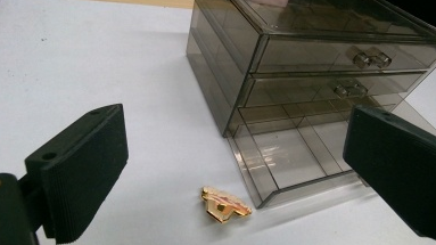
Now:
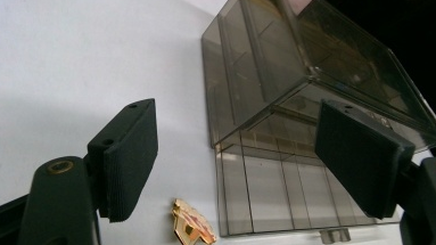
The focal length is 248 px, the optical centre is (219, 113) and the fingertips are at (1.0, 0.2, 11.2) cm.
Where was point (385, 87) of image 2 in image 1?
[375, 22]
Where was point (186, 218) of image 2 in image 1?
[216, 199]
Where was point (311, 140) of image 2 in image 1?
[316, 96]
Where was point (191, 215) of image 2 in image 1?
[221, 196]
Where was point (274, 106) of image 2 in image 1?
[254, 74]
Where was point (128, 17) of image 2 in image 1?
[119, 62]
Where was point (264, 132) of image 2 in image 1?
[265, 103]
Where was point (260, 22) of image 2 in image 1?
[221, 18]
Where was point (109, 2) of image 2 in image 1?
[101, 56]
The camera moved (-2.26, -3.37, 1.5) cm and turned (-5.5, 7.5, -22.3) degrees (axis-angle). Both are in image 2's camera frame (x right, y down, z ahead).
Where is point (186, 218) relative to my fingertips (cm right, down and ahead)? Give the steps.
Same point in image 1: (216, 199)
Lens distortion: small
With the camera's turn undone = (216, 199) rotated by (5.5, -7.5, 22.3) degrees = (157, 161)
Shift in y = 161 − 218 = -57 px
Pixels from centre = 161 − 113 = 48 px
Depth = (focal length × move down − pixels from centre × move ahead) / shift = (248 × (-3.37) − 48 × 1.5) / (-57) = (-835.76 − 72) / (-57) = -907.76 / (-57) = 15.9 cm
Right of the camera = (x − centre x) × depth / focal length = (186 − 219) × 15.9 / 248 = -2.1 cm
Down from the camera = (y − centre y) × depth / focal length = (218 − 113) × 15.9 / 248 = 6.7 cm
From the fingertips = (right, down, depth) − fingertips = (-2.1, 6.7, 15.9) − (1.0, 0.2, 11.2) = (-3.1, 6.5, 4.7) cm
Between the fingers? no
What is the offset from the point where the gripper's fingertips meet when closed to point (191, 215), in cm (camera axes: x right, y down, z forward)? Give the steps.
Same point in image 1: (221, 196)
Lens distortion: small
With the camera's turn undone = (221, 196) rotated by (5.5, -7.5, 22.3) degrees = (163, 160)
Shift in y = 160 − 215 = -55 px
Pixels from centre = 160 − 113 = 47 px
Depth = (focal length × move down − pixels from centre × move ahead) / shift = (248 × (-3.37) − 47 × 1.5) / (-55) = (-835.76 − 70.5) / (-55) = -906.26 / (-55) = 16.5 cm
Right of the camera = (x − centre x) × depth / focal length = (191 − 219) × 16.5 / 248 = -1.9 cm
Down from the camera = (y − centre y) × depth / focal length = (215 − 113) × 16.5 / 248 = 6.8 cm
From the fingertips = (right, down, depth) − fingertips = (-1.9, 6.8, 16.5) − (1.0, 0.2, 11.2) = (-2.9, 6.6, 5.3) cm
Between the fingers? no
